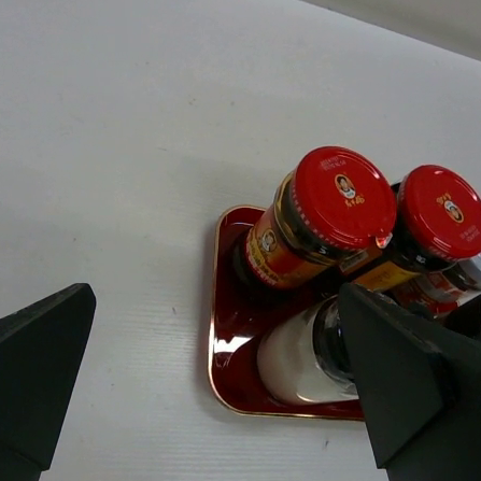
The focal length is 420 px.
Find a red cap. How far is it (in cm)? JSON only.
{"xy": [344, 198], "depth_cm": 23.6}
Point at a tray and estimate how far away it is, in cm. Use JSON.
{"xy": [239, 324], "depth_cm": 32.8}
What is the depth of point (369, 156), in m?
0.459
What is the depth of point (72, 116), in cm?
36.1
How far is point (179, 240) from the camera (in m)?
0.347
